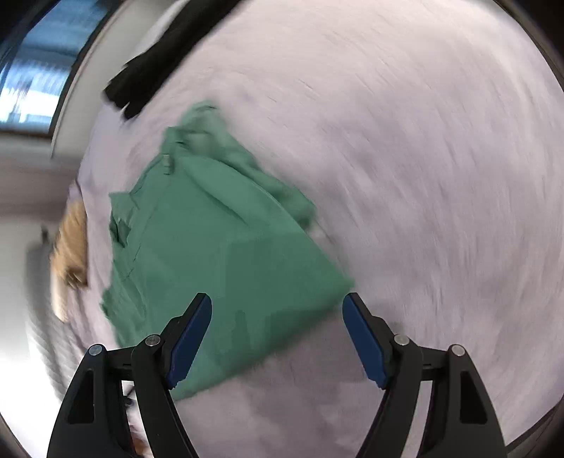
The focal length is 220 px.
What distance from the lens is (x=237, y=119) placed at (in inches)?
7.08

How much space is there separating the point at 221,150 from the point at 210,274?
11.6cm

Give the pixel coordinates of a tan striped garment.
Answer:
(71, 243)

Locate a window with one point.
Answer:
(32,74)

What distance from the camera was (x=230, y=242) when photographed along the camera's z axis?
18.0 cm

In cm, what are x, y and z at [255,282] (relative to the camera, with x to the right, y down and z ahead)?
(-1.7, 3.2, 16.4)

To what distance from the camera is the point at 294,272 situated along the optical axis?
147 millimetres

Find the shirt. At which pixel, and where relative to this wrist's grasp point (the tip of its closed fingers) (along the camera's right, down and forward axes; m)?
[219, 254], offset (-0.052, -0.025, 0.058)

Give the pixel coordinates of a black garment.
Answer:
(155, 67)

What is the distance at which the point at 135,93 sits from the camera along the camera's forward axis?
0.29 metres

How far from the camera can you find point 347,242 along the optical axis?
135mm

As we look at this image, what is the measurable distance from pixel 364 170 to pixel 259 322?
13.2cm

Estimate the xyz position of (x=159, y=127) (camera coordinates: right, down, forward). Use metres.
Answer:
(-0.175, -0.170, 0.259)

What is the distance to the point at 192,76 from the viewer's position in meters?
0.22

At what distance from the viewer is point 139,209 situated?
0.943 feet

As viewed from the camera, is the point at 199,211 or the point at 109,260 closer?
the point at 199,211

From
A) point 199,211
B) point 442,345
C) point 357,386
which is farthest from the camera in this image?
point 199,211

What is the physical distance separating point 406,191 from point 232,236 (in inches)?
5.31

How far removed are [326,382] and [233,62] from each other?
1.070 ft

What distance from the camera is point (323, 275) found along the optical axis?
0.14 metres

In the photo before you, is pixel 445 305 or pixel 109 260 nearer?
pixel 445 305
